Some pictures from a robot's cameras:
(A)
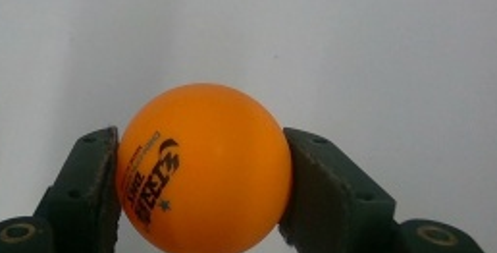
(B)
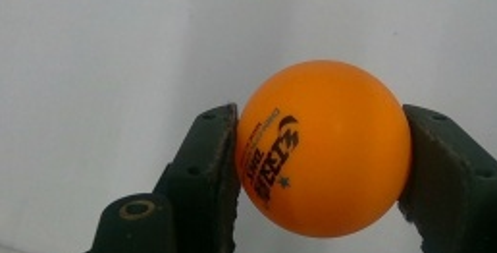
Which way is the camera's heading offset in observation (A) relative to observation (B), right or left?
right

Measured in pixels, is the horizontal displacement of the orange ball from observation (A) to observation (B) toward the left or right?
right

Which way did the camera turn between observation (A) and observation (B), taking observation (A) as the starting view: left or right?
left

